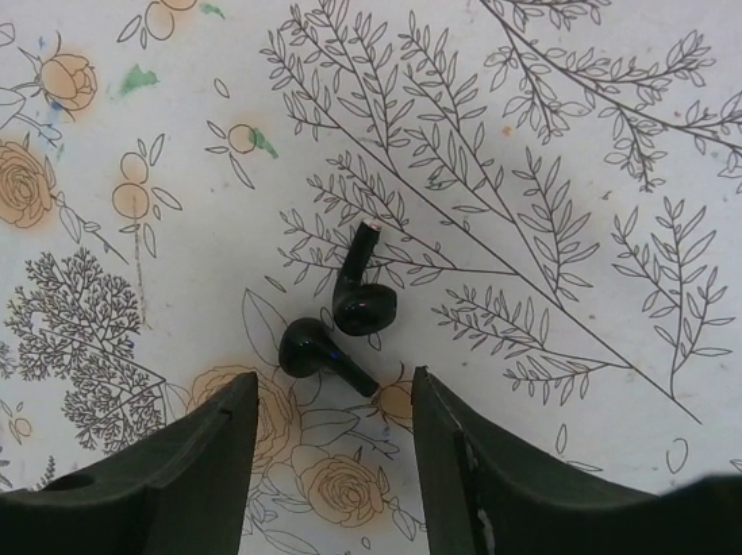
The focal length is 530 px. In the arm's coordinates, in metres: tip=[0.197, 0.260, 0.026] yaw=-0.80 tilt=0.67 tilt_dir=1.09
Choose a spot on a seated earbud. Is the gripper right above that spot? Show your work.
Seated earbud: at (364, 307)
Where the gripper would land: (339, 377)
Offset right in the image ≈ 0.007 m
Offset up in the image ≈ 0.022 m
Image right, in the arm's axes = (cos(yaw), sin(yaw)) = (cos(-0.80), sin(-0.80)) = (0.697, -0.717)
Image up, in the arm's axes = (-sin(yaw), cos(yaw)) = (0.717, 0.697)
Move = offset right × image right + offset up × image up = 0.007 × (0.697, -0.717) + 0.022 × (0.717, 0.697) = (0.021, 0.010) m
Goal = tip + move = (0.197, 0.260) + (0.021, 0.010) = (0.218, 0.270) m
Distance to move = √(0.021² + 0.010²) = 0.023 m
Lined up (within 0.02 m)? 0.023 ≥ 0.02, so no
